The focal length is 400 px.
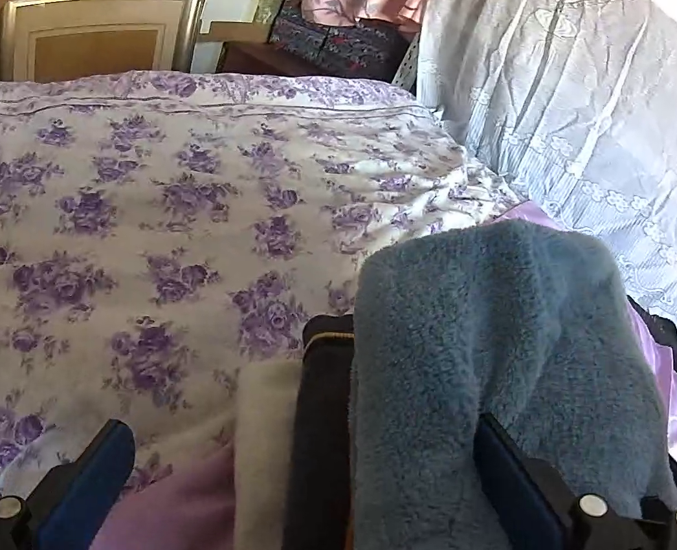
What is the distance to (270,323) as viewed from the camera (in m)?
0.280

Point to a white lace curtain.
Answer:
(659, 147)

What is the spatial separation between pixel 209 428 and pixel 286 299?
11.9cm

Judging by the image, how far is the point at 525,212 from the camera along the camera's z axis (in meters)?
0.720

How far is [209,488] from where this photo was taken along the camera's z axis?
0.603 feet

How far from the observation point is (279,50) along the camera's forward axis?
4.318 feet

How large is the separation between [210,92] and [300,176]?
0.776 ft

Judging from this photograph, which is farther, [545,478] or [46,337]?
[46,337]

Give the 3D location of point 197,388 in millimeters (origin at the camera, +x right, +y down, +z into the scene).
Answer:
(-85, 68, 225)

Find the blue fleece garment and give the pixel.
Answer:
[484,406]

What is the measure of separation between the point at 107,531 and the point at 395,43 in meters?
1.245

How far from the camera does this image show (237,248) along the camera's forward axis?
31.8 centimetres

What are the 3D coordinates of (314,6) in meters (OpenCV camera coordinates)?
(-0.051, -0.884, 1.100)

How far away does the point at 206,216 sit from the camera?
32.9 centimetres

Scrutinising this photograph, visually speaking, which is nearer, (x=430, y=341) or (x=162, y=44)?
(x=430, y=341)

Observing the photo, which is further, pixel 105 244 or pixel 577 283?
pixel 105 244

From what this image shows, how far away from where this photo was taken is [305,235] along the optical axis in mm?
365

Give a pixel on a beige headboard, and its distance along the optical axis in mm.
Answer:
(94, 37), 880 mm

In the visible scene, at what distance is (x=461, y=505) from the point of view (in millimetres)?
84

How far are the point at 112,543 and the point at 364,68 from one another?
128.0 cm
